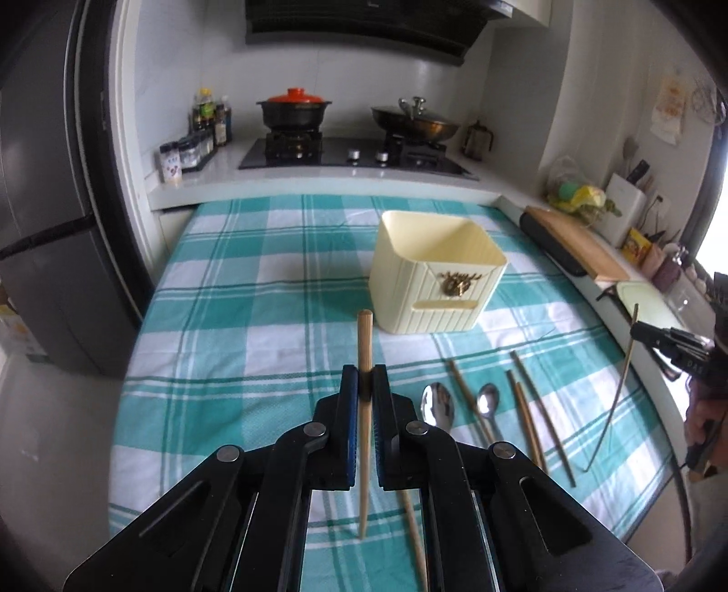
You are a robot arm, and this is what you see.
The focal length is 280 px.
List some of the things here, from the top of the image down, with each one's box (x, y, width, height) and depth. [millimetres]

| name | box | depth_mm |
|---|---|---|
| black pot | [257, 101, 73, 30] | 705 |
| metal kettle | [461, 120, 33, 41] | 1037 |
| spice jar | [194, 130, 17, 30] | 665 |
| black gas stove | [238, 131, 240, 49] | 789 |
| spice jar | [177, 136, 23, 34] | 592 |
| spice jar | [159, 142, 23, 42] | 547 |
| wooden cutting board | [526, 206, 104, 75] | 577 |
| cream plastic box | [369, 211, 138, 123] | 315 |
| metal spoon | [421, 382, 34, 51] | 295 |
| metal spoon | [477, 383, 26, 58] | 305 |

